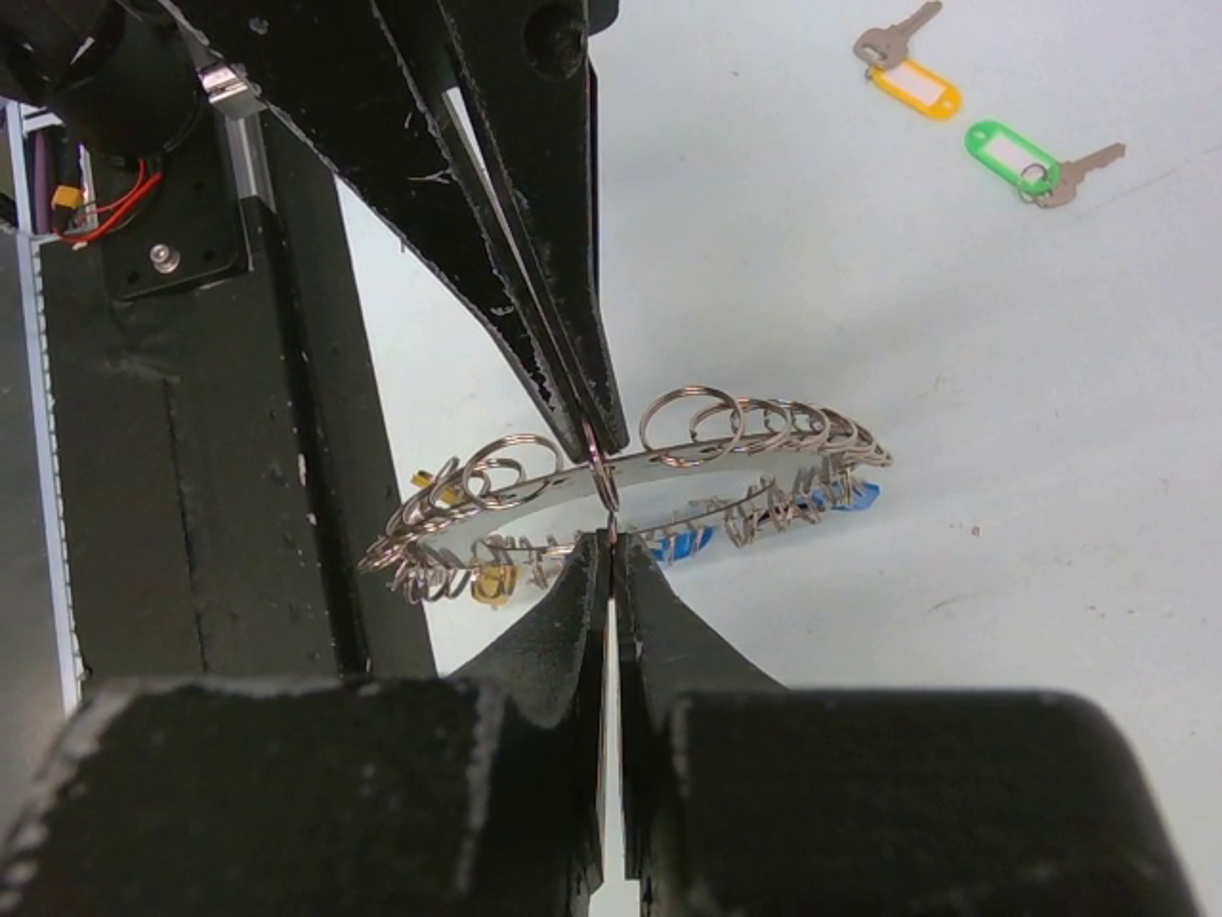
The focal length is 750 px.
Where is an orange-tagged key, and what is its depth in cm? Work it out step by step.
Location: (919, 86)
Edges: (889, 71), (957, 110)
Apparent size = √((957 − 889)² + (110 − 71)²) = 78 px
Actual size ≈ 4.0 cm
Distance = focal length × actual size ÷ apparent size = 750 × 4.0 ÷ 78 = 38.5 cm
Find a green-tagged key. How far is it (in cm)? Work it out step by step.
Location: (995, 144)
Edges: (970, 129), (1055, 186)
Apparent size = √((1055 − 970)² + (186 − 129)²) = 102 px
Actual size ≈ 5.0 cm
Distance = focal length × actual size ÷ apparent size = 750 × 5.0 ÷ 102 = 36.8 cm
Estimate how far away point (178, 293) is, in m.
0.38
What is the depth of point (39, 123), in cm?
40.4
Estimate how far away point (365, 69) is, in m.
0.10
